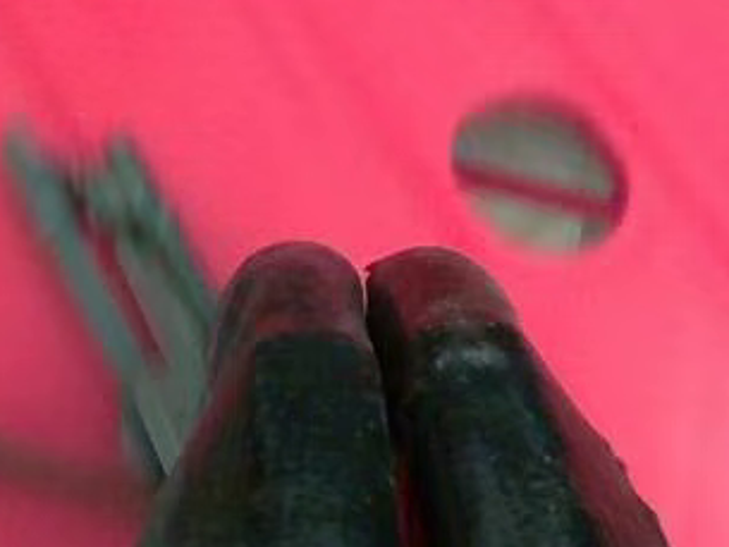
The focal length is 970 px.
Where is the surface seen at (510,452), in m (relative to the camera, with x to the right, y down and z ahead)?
(0.009, 0.012, 0.063)

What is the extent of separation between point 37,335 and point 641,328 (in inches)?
3.67

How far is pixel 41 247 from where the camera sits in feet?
0.503

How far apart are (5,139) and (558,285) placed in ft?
0.312

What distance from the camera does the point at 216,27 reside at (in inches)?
6.72

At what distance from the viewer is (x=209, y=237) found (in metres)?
0.155

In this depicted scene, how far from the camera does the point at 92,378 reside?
0.473 ft

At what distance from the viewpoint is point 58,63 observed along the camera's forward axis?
0.167 m

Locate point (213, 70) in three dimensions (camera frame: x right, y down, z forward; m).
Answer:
(-0.027, -0.036, 0.167)

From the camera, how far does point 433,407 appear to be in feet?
0.223

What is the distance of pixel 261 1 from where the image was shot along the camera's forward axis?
173 mm

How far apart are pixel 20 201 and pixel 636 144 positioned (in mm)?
104

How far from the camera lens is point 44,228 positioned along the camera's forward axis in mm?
153

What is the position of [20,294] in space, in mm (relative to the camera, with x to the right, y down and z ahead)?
(-55, 4, 150)

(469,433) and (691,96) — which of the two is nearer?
(469,433)

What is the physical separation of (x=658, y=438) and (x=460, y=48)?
7.4cm

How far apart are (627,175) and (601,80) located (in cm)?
1.9

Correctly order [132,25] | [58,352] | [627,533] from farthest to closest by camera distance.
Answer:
[132,25] > [58,352] > [627,533]

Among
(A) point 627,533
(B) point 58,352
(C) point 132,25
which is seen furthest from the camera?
(C) point 132,25

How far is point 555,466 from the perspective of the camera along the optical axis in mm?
62

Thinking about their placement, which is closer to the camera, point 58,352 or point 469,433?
point 469,433

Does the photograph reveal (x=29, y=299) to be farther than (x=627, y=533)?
Yes

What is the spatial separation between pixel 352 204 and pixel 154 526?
101 mm
